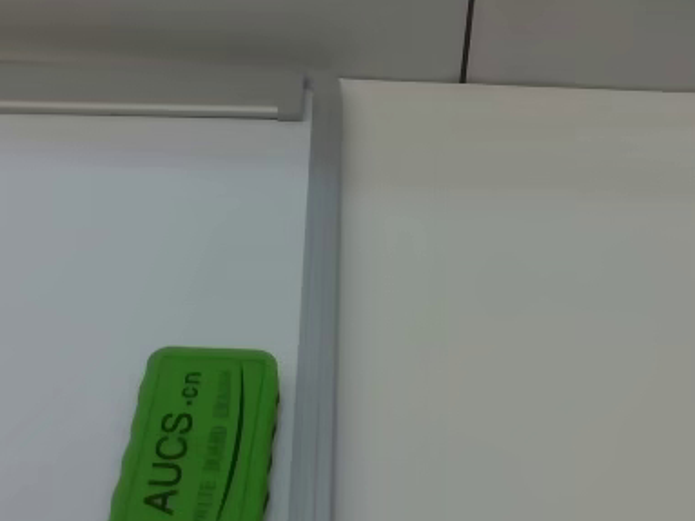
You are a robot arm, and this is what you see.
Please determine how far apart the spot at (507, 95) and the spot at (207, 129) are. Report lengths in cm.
Measured in 3D, the distance from the spot at (507, 95) to the spot at (207, 129) is 18.5 cm.
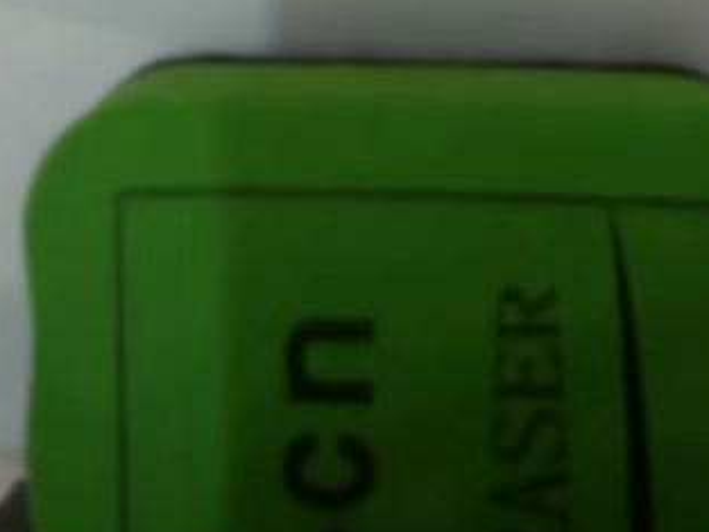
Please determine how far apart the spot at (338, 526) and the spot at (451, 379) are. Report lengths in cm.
Measured in 3D, the distance from the spot at (338, 526) to the spot at (451, 379) is 1.3 cm.
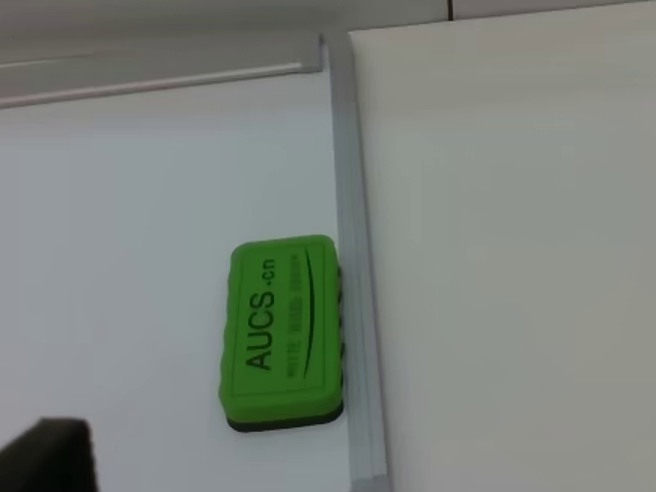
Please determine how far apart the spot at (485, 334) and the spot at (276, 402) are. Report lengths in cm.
Measured in 3D, the distance from the spot at (485, 334) to the spot at (276, 402) is 11.7 cm.
